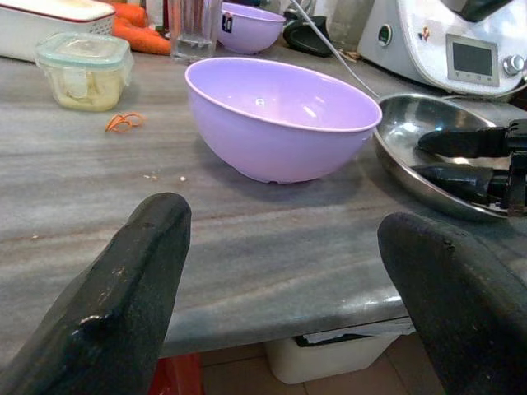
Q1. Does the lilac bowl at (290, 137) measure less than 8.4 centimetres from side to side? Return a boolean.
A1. false

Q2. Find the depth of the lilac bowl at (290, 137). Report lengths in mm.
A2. The lilac bowl at (290, 137) sits about 194 millimetres away.

